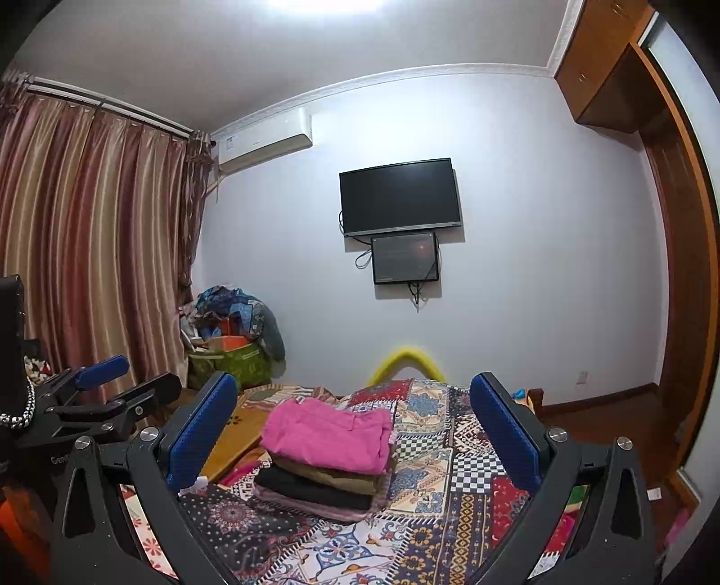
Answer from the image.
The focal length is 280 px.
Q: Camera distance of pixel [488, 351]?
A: 1.58 m
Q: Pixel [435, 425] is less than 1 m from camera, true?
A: yes
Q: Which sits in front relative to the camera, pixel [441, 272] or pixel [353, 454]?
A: pixel [353, 454]
